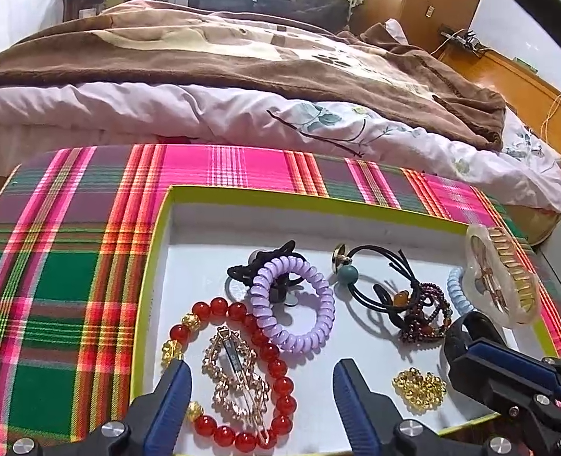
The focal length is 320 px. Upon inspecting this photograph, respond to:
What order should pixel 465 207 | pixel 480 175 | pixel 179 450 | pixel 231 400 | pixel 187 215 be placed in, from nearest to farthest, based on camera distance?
pixel 179 450 < pixel 231 400 < pixel 187 215 < pixel 465 207 < pixel 480 175

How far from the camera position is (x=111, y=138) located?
1.632 feet

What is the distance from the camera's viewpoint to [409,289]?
216 millimetres

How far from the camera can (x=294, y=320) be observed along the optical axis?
0.174 m

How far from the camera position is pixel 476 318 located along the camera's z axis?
18.4 cm

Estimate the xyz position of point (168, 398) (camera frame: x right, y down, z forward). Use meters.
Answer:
(-0.034, 0.051, 0.083)

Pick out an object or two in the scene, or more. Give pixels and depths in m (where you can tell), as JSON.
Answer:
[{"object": "brown blanket", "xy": [215, 63]}, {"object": "purple spiral tie", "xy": [294, 303]}, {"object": "plaid cloth", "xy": [33, 293], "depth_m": 0.145}, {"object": "red bead bracelet", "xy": [278, 368]}, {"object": "dark garnet bead strand", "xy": [424, 309]}, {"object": "gold filigree clip", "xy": [236, 376], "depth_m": 0.141}]

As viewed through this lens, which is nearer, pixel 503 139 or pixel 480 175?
pixel 480 175

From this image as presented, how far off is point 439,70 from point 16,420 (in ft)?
5.932

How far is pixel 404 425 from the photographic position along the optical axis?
6.8 cm

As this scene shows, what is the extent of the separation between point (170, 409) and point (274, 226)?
14.7 cm

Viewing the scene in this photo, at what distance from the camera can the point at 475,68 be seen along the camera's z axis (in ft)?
5.138

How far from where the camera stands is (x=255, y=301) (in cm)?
15.3

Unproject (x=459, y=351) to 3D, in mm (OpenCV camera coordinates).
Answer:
(108, 69, 159)

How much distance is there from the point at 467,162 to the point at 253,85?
53.2 centimetres

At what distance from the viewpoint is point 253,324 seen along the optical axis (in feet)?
0.518

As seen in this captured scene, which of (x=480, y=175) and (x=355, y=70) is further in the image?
(x=355, y=70)

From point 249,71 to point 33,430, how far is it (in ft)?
2.328
